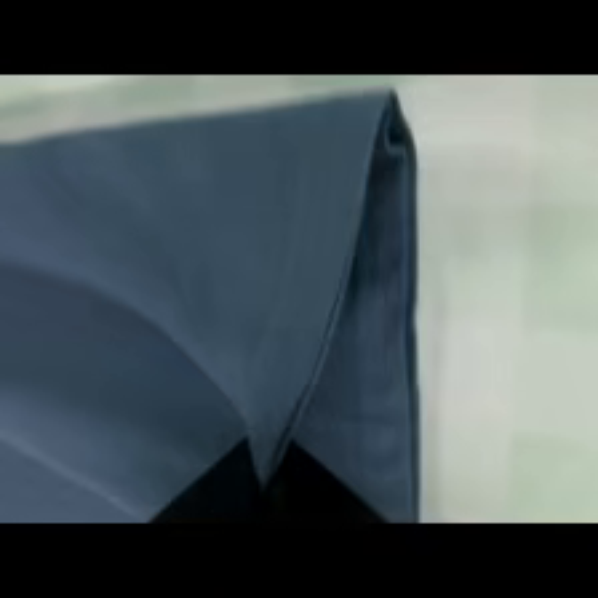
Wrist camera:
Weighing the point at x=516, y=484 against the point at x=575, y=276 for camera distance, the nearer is the point at x=575, y=276.
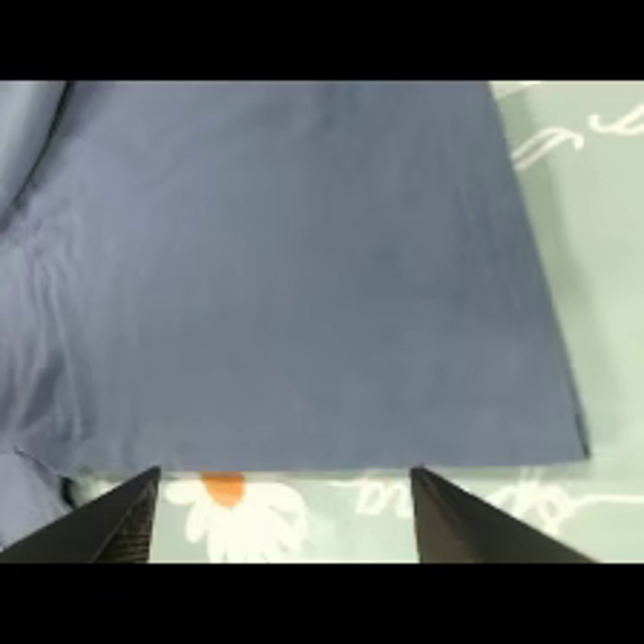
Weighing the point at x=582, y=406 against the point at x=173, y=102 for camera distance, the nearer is the point at x=582, y=406.
